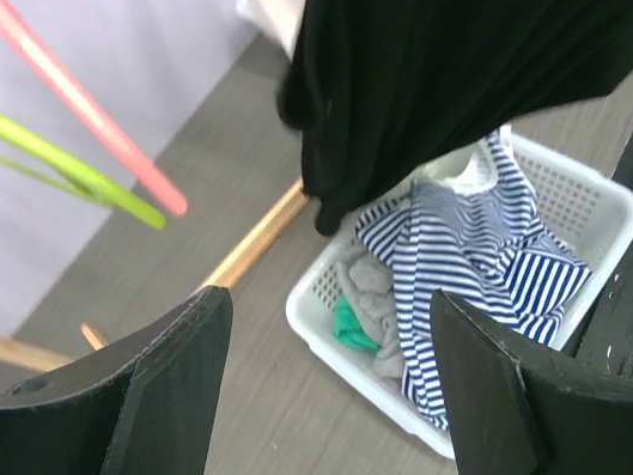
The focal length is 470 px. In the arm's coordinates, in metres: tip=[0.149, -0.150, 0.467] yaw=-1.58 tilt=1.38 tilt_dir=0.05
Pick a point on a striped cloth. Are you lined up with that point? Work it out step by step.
Striped cloth: pixel (484, 247)
Going straight down, the gripper lands at: (425, 424)
Error right in the picture ≈ 0.076 m
Error up in the picture ≈ 0.155 m
Picture right, in the arm's axes = (cos(yaw), sin(yaw)) = (cos(-1.58), sin(-1.58)) = (-0.009, -1.000)
Picture up, in the arm's axes = (-sin(yaw), cos(yaw)) = (1.000, -0.009)
Move = error right · picture right + error up · picture up = 0.076 · (-0.009, -1.000) + 0.155 · (1.000, -0.009) = (0.154, -0.077) m
Target = tip + move = (0.149, -0.150) + (0.154, -0.077) = (0.303, -0.227) m
Length of the move = √(0.154² + (-0.077)²) = 0.172 m
Lined up (within 0.02 m)? 0.172 ≥ 0.02, so no
